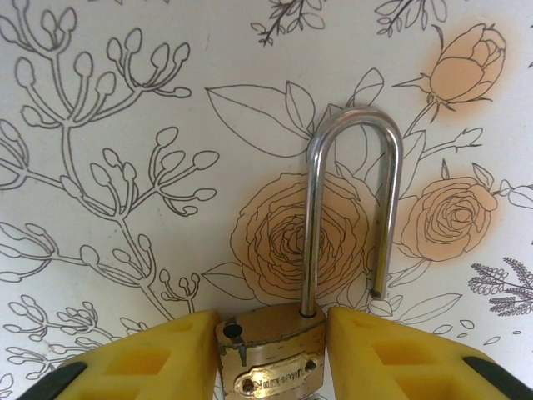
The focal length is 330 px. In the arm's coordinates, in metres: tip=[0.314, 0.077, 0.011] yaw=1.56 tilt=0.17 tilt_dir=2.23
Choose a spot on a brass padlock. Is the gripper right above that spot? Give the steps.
Brass padlock: at (270, 354)
Spot straight below the gripper: (273, 323)
Error right in the picture ≈ -0.002 m
Error up in the picture ≈ 0.001 m
Picture right, in the arm's axes = (cos(yaw), sin(yaw)) = (cos(1.56), sin(1.56)) = (0.011, 1.000)
Picture up, in the arm's axes = (-sin(yaw), cos(yaw)) = (-1.000, 0.011)
Move = error right * picture right + error up * picture up = -0.002 * (0.011, 1.000) + 0.001 * (-1.000, 0.011) = (-0.001, -0.002) m
Target = tip + move = (0.314, 0.077) + (-0.001, -0.002) = (0.313, 0.075) m
Distance to move = sqrt((-0.001)^2 + (-0.002)^2) = 0.002 m
Lined up (within 0.02 m)? 0.002 < 0.02, so yes
